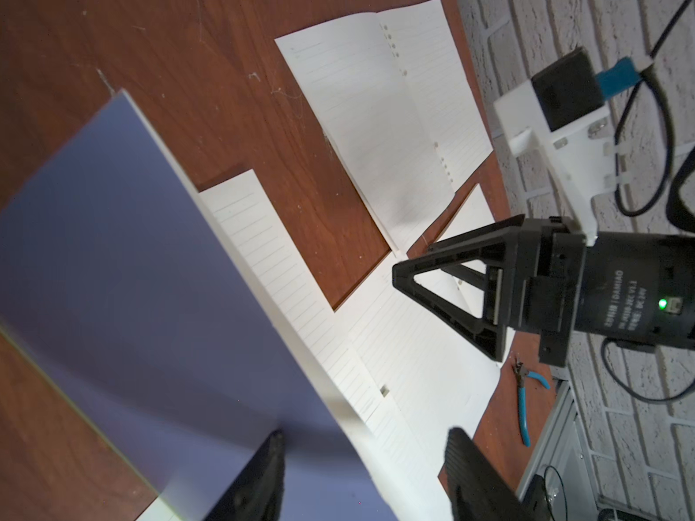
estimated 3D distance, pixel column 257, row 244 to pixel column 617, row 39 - 0.525 m
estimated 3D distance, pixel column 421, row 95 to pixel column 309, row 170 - 0.198 m
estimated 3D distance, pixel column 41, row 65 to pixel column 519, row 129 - 0.258 m
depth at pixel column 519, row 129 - 0.156 m
